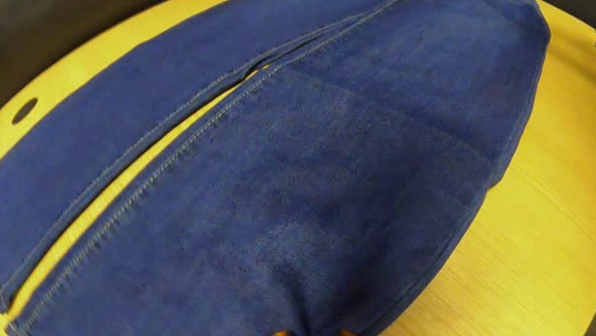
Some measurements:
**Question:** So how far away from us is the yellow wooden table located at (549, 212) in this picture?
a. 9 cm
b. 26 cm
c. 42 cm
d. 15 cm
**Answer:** d. 15 cm

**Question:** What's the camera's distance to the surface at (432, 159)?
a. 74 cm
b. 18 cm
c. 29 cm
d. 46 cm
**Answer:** b. 18 cm

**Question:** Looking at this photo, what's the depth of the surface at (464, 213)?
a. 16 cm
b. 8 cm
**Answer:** a. 16 cm

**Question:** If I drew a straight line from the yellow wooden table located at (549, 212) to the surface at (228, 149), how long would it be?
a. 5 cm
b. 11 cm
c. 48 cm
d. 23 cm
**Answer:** d. 23 cm

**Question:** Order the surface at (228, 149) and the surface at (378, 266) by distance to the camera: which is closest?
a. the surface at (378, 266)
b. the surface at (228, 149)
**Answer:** a. the surface at (378, 266)

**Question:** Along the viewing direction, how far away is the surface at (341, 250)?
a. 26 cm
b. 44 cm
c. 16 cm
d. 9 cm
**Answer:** c. 16 cm

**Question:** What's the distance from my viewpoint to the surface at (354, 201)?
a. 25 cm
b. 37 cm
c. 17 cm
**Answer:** c. 17 cm

